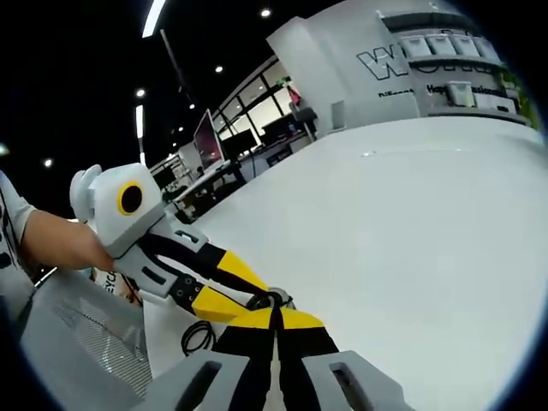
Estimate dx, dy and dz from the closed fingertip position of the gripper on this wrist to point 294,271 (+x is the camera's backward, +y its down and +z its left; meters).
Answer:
(-0.059, -0.005, -0.015)

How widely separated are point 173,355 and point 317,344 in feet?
0.568

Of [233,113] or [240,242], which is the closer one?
[240,242]

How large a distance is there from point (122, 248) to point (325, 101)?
99.91 inches

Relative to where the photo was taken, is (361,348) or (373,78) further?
(373,78)

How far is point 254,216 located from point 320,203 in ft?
0.469

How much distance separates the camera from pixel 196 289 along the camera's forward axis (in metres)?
0.120

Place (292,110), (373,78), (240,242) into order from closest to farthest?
(240,242)
(373,78)
(292,110)

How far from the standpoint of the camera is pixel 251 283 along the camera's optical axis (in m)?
0.142

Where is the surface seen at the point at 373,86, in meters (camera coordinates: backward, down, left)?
(-1.543, -1.620, -1.203)

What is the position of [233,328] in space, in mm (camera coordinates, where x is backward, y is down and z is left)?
(-75, 54, 21)

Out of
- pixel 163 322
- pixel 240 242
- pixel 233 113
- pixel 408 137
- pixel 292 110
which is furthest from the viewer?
pixel 233 113

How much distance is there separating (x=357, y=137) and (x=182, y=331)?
2.640 feet

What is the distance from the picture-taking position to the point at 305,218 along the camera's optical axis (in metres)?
0.271

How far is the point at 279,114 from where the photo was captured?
338.2 cm

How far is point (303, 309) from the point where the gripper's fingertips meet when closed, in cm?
2.8

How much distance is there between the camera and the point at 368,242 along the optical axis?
0.169 m

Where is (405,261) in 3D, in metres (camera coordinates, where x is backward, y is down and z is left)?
(-0.126, 0.038, -0.113)

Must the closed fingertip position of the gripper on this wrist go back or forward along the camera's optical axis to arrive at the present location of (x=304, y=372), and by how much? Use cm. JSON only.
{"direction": "back", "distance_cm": 8.1}

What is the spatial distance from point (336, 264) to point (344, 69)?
8.089 feet

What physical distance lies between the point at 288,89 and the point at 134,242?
273.0 cm

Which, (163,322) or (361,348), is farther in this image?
(163,322)

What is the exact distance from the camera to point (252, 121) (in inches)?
153.96

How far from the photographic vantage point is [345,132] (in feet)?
2.900

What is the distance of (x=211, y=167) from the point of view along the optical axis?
31.38 inches

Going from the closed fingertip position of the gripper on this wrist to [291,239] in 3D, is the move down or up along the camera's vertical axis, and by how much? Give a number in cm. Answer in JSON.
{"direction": "up", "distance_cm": 3.3}

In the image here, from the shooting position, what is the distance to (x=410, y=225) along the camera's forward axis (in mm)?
155
